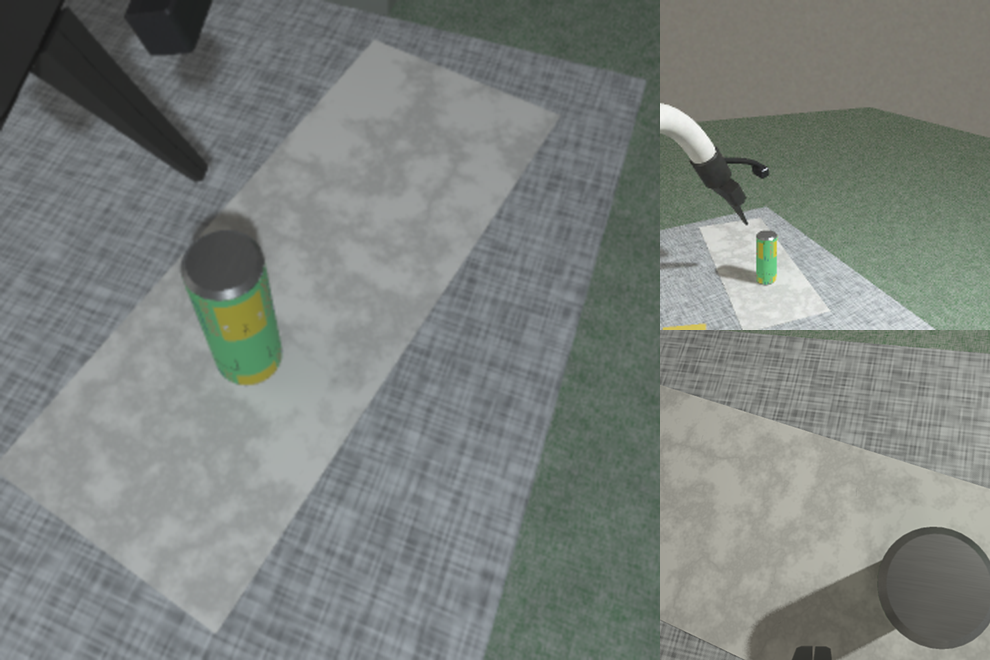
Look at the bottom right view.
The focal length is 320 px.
[INFO] greater camera distance (the can seen at <937, 588>, the point at <825, 564>): The point at <825, 564>.
[INFO] greater camera distance (the point at <750, 346>, the point at <927, 419>): The point at <750, 346>.
[INFO] greater camera distance (the point at <842, 627>, the point at <679, 486>): The point at <679, 486>.
[INFO] the point at <890, 348> range from camera: 32.7 cm.
[INFO] depth of the point at <744, 447>: 32.3 cm.
